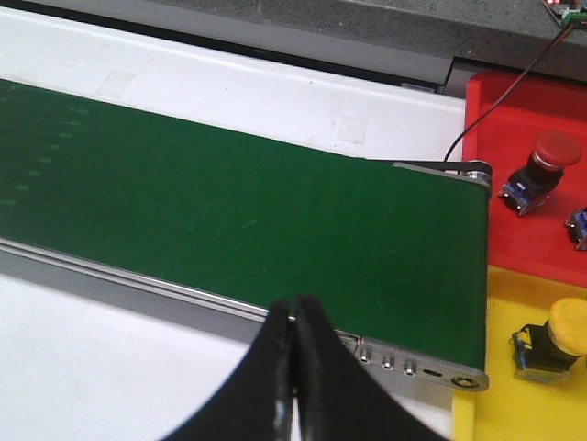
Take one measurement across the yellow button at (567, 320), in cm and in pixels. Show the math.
Actual size ≈ 3.5 cm
Edges: (567, 298), (567, 353)
Size in the image = 353 - 298 = 55 px
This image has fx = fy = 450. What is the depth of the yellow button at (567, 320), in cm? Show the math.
Distance from the camera = focal length · actual size / size in the image = 450 · 3.5 / 55 = 28.6 cm
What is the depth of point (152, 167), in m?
0.357
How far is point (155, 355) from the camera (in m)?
0.340
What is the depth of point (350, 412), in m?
0.067
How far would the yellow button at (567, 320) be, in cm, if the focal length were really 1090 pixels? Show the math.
Distance from the camera = focal length · actual size / size in the image = 1090 · 3.5 / 55 = 69.4 cm
